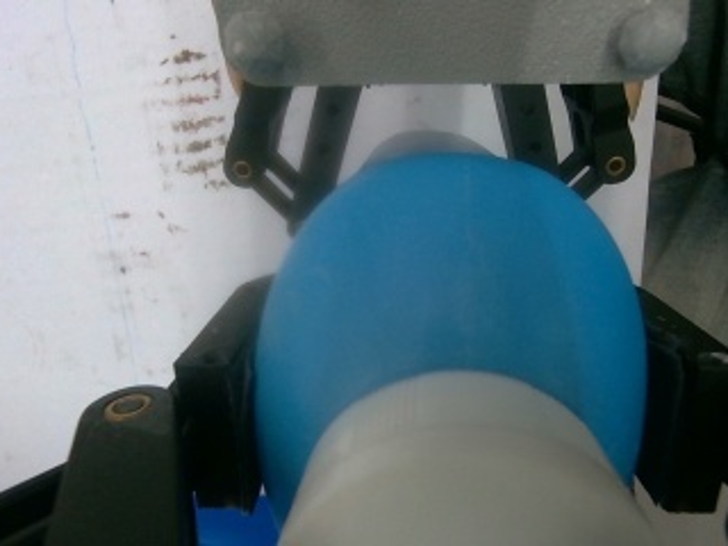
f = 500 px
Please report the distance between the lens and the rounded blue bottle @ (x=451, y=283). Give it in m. 0.067
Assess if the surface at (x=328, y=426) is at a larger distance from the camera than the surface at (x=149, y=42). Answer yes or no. No.
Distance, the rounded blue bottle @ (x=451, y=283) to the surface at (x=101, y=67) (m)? 0.273
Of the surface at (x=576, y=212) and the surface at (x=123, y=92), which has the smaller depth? surface at (x=576, y=212)
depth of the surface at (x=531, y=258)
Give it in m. 0.067
